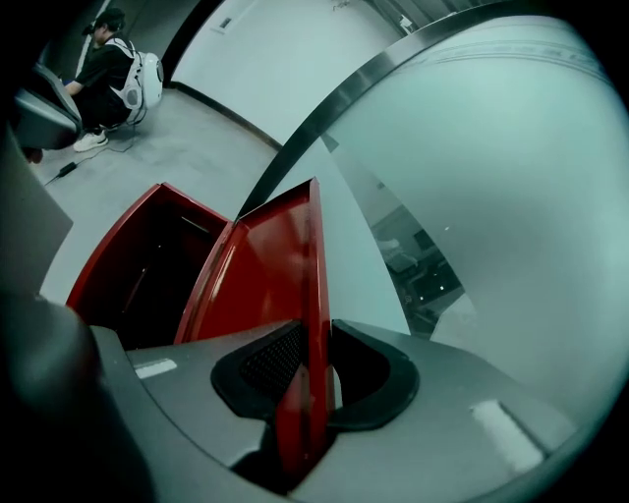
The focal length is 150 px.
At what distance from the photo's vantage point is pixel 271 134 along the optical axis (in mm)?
2175

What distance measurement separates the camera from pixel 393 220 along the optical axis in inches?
5.42

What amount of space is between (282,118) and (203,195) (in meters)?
2.142

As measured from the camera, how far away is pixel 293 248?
6.66 inches

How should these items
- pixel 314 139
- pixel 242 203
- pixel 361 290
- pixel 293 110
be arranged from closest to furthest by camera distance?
pixel 361 290
pixel 314 139
pixel 242 203
pixel 293 110

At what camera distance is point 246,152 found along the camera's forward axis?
1.618 metres

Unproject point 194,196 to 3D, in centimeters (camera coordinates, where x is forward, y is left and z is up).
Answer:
(81.3, 82.2, 34.8)

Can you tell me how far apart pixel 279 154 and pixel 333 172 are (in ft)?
1.998

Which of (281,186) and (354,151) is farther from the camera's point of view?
(281,186)

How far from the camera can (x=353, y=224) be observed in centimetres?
17.9

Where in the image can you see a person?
(113, 63)

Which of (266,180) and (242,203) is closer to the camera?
(266,180)

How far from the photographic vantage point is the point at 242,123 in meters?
2.006

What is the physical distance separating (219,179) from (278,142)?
1799mm

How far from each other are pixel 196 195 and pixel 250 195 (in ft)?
1.312

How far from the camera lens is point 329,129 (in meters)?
0.578

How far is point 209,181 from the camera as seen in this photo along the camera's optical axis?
3.225 feet

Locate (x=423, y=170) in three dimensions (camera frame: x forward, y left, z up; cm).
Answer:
(12.9, -11.7, 8.4)
